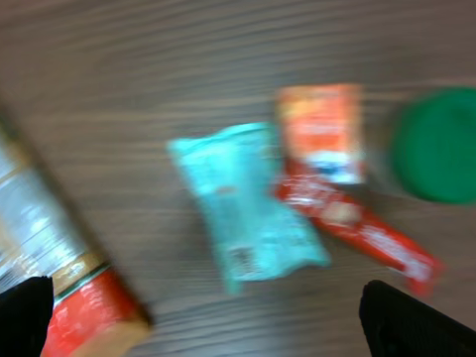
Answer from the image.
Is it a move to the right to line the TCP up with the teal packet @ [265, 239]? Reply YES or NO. YES.
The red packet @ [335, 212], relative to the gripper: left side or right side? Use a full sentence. Compared with the jaws, the red packet @ [335, 212] is off to the right.
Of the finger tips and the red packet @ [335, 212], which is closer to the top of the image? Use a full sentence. The red packet @ [335, 212] is closer to the top edge than the finger tips.
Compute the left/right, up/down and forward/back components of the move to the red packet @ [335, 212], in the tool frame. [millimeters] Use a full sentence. Measured from the fingertips in the gripper frame, the red packet @ [335, 212] lies 94 millimeters to the right, 52 millimeters down and 135 millimeters forward.
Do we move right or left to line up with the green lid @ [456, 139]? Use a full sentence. The green lid @ [456, 139] lies to the gripper's right.
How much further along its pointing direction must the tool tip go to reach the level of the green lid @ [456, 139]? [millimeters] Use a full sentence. Looking down the gripper's axis, the fingertips are behind the green lid @ [456, 139] by 100 millimeters.
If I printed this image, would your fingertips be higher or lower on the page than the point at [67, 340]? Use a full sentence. The fingertips are higher in the image.
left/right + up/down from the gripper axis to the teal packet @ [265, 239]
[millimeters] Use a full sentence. The in-plane displacement from the gripper axis to the teal packet @ [265, 239] amounts to 43 millimeters to the right and 75 millimeters down.
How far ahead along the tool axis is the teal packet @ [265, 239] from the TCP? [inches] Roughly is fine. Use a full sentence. The forward offset of the teal packet @ [265, 239] from the gripper's fingertips along the gripper's axis is 5 inches.
